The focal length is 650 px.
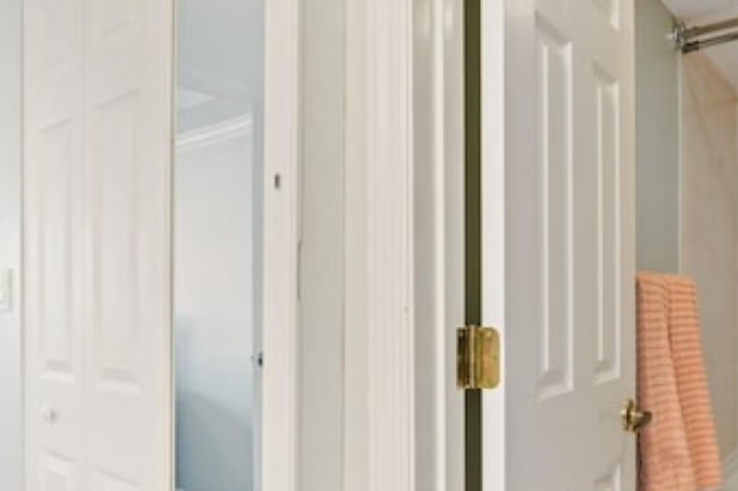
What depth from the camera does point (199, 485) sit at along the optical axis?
3.64 feet

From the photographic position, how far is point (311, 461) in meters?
0.95

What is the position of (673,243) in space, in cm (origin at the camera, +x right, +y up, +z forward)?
(107, 0, 223)

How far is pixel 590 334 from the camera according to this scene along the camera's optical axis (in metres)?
1.25

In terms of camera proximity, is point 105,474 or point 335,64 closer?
point 335,64

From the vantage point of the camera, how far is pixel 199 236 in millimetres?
1147

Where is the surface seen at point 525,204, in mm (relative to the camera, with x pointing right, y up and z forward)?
(253, 63, 1041)

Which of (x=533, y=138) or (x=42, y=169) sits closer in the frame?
(x=533, y=138)

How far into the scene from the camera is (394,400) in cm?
90

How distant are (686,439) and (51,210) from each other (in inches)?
71.1

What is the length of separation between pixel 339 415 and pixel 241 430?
0.64 feet

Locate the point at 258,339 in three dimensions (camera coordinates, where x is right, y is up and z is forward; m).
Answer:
(-0.17, -0.15, 1.02)

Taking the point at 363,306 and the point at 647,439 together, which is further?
the point at 647,439

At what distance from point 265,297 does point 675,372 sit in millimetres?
1391

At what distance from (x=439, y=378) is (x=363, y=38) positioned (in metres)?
0.52

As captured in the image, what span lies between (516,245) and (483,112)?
21 cm

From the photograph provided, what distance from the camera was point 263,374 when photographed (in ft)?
3.27

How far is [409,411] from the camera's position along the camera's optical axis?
89 cm

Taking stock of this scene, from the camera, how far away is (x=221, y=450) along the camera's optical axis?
1.10m

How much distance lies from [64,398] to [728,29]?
2.30 metres

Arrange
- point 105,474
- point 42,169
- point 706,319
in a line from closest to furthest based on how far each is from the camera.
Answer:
point 105,474
point 42,169
point 706,319

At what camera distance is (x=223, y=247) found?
1.11m

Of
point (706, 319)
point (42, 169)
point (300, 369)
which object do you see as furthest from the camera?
point (706, 319)
